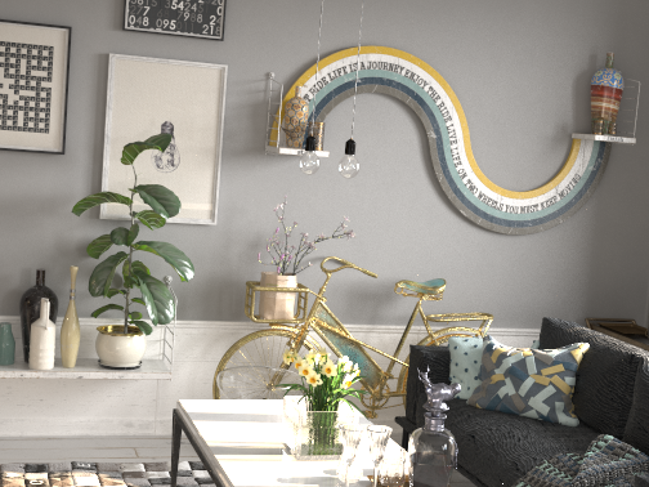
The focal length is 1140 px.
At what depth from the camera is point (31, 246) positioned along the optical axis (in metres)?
5.59

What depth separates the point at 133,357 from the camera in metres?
5.51

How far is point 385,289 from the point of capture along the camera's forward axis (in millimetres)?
6131

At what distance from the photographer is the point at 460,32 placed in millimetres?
6069

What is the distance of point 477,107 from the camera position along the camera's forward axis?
6151 mm

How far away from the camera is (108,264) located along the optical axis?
17.9ft

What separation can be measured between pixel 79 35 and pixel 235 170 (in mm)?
997

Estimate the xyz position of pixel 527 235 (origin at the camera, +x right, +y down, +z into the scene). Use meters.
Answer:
(1.14, -0.05, 6.33)

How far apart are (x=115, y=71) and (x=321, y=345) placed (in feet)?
5.80

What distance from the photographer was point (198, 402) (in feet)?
14.9

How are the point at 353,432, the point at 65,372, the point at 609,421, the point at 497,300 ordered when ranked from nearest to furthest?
the point at 353,432
the point at 609,421
the point at 65,372
the point at 497,300

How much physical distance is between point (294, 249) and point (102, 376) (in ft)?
3.91

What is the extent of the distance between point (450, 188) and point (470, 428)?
1577mm

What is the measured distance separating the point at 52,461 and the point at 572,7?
11.9 ft

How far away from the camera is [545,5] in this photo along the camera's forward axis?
20.3 ft

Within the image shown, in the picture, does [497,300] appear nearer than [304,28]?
No

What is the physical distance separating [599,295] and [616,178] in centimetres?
68

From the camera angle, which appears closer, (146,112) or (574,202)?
(146,112)

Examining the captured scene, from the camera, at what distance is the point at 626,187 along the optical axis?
6.47m

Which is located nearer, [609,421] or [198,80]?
[609,421]

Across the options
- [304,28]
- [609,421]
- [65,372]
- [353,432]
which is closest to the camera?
[353,432]

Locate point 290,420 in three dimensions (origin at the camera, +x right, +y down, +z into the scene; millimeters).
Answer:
(-117, 611, 3931)

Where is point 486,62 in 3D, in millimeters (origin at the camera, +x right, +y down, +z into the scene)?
(874, -977, 6135)
